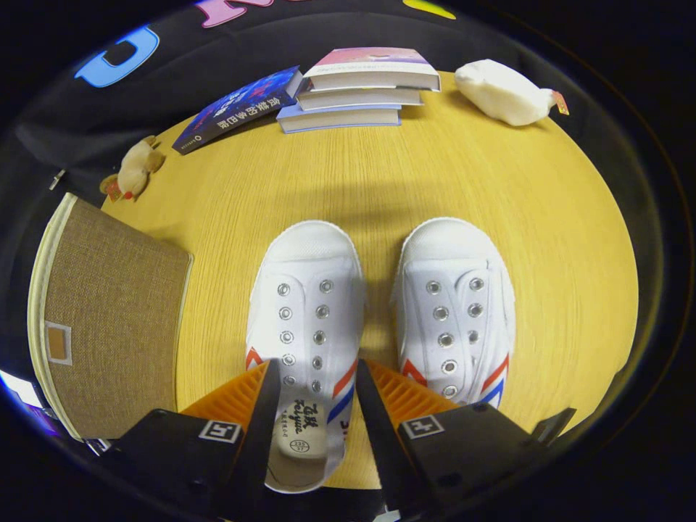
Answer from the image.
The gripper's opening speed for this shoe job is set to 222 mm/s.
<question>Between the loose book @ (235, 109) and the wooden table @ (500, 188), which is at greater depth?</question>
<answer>The loose book</answer>
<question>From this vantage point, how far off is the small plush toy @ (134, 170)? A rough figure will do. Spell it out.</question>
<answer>Thirty-two centimetres</answer>
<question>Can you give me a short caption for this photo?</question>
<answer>A gripper reaches toward a pair of white sneakers on a wooden table, with books and soft toys around them.</answer>
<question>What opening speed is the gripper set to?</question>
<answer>The gripper's opening speed is set to 222 mm/s.</answer>
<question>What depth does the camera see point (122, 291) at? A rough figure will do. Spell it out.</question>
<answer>Fifteen centimetres</answer>
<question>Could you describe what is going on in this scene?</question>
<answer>A wide-angle camera looks down past a gripper with orange fingers at a pair of white shoes with red and blue stripes on a light wooden table. Books and a white soft toy are at the back, while a brown fabric bin and a small tan toy are on the left. Dark cloth with colorful letters on it hangs behind the table.</answer>
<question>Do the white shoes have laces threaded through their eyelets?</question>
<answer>No, the eyelets on both shoes are empty.</answer>
